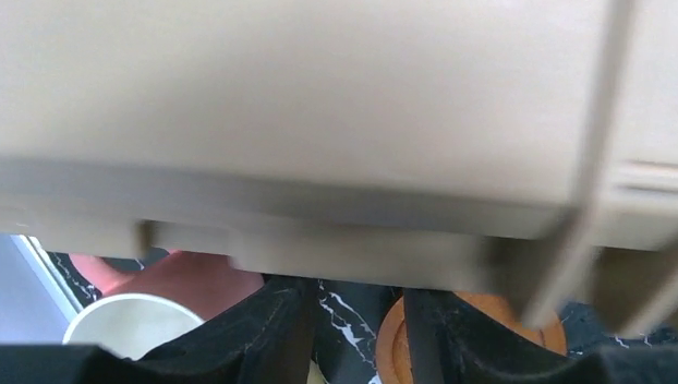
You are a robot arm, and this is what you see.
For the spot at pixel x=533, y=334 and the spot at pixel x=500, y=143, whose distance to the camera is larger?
spot at pixel x=533, y=334
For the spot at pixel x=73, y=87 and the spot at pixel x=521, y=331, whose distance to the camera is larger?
spot at pixel x=521, y=331
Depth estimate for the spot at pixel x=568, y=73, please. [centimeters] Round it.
6
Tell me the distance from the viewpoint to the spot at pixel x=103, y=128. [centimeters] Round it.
7
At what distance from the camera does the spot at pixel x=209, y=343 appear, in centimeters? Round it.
8
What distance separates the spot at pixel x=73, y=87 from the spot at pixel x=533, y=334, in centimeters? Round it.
27
